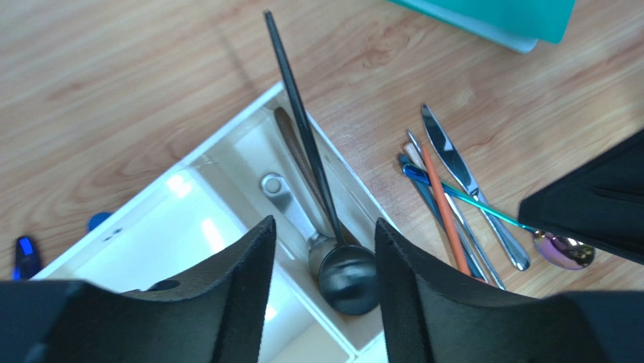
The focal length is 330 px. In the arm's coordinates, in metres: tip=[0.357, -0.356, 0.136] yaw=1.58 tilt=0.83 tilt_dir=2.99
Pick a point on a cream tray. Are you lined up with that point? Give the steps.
Cream tray: at (227, 152)
Going straight down, the gripper lands at: (300, 199)
Error right in the picture ~ -0.058 m
Error up in the picture ~ 0.038 m
Picture right, in the arm's axes = (cos(yaw), sin(yaw)) = (cos(1.58), sin(1.58)) = (-0.009, 1.000)
Picture up, in the arm's axes = (-sin(yaw), cos(yaw)) = (-1.000, -0.009)
Move = error right * picture right + error up * picture up = -0.058 * (-0.009, 1.000) + 0.038 * (-1.000, -0.009) = (-0.037, -0.058) m
Goal = tip + move = (0.357, -0.356) + (-0.037, -0.058) = (0.320, -0.414) m
Distance to move = sqrt((-0.037)**2 + (-0.058)**2) = 0.069 m
Lined up (within 0.02 m)? 0.069 >= 0.02, so no
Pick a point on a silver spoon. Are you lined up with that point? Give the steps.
Silver spoon: at (283, 195)
Going straight down, the gripper lands at: (300, 199)
Error right in the picture ~ -0.014 m
Error up in the picture ~ 0.003 m
Picture right, in the arm's axes = (cos(yaw), sin(yaw)) = (cos(1.58), sin(1.58)) = (-0.009, 1.000)
Picture up, in the arm's axes = (-sin(yaw), cos(yaw)) = (-1.000, -0.009)
Move = error right * picture right + error up * picture up = -0.014 * (-0.009, 1.000) + 0.003 * (-1.000, -0.009) = (-0.003, -0.014) m
Goal = tip + move = (0.357, -0.356) + (-0.003, -0.014) = (0.354, -0.370) m
Distance to move = sqrt((-0.003)**2 + (-0.014)**2) = 0.014 m
Lined up (within 0.02 m)? 0.014 < 0.02, so yes
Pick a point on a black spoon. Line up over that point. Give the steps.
Black spoon: at (347, 277)
Going straight down, the gripper lands at: (300, 199)
Error right in the picture ~ 0.029 m
Error up in the picture ~ -0.049 m
Picture right, in the arm's axes = (cos(yaw), sin(yaw)) = (cos(1.58), sin(1.58)) = (-0.009, 1.000)
Picture up, in the arm's axes = (-sin(yaw), cos(yaw)) = (-1.000, -0.009)
Move = error right * picture right + error up * picture up = 0.029 * (-0.009, 1.000) + (-0.049) * (-1.000, -0.009) = (0.049, 0.029) m
Goal = tip + move = (0.357, -0.356) + (0.049, 0.029) = (0.406, -0.327) m
Distance to move = sqrt(0.049**2 + 0.029**2) = 0.057 m
Lined up already (within 0.02 m)? 0.057 >= 0.02, so no
